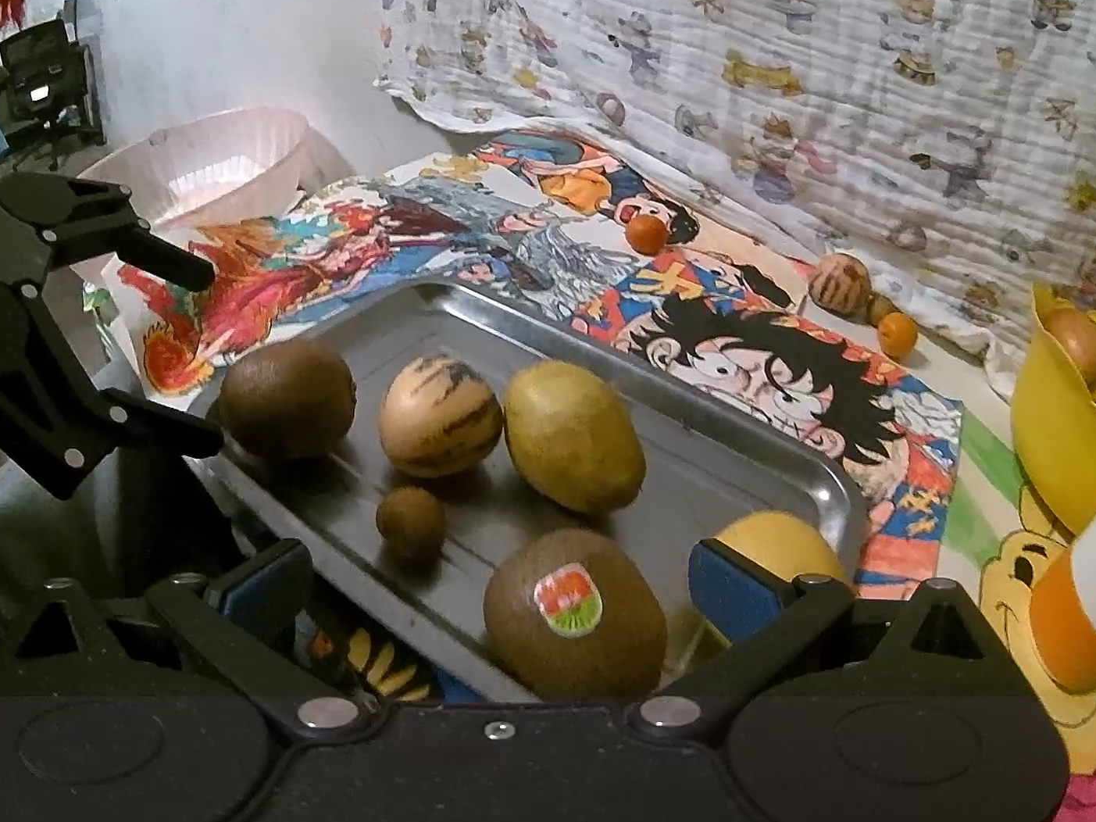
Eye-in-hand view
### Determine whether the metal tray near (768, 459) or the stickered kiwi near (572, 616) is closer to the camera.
The stickered kiwi is closest.

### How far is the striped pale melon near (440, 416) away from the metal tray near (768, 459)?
I get 6.9 inches.

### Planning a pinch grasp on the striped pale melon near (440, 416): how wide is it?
About 2.1 inches, judging by the image.

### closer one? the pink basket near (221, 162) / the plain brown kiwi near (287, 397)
That's the plain brown kiwi.

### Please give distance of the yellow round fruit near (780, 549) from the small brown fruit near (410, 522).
~5.4 inches

